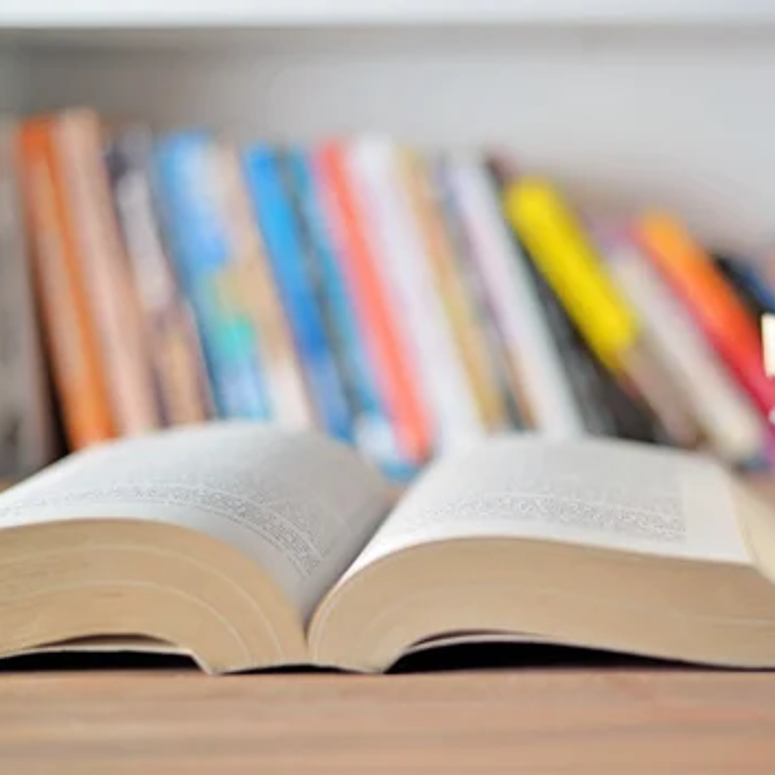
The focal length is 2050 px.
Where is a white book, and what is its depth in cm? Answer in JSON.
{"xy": [417, 296], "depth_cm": 111.2}
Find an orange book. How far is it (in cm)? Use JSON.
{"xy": [64, 290], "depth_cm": 111.4}
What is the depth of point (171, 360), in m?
1.12
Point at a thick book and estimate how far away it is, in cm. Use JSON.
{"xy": [7, 314], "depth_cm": 111.5}
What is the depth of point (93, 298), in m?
1.12
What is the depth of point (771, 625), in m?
0.79
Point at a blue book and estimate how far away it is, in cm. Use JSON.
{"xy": [344, 325], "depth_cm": 111.5}
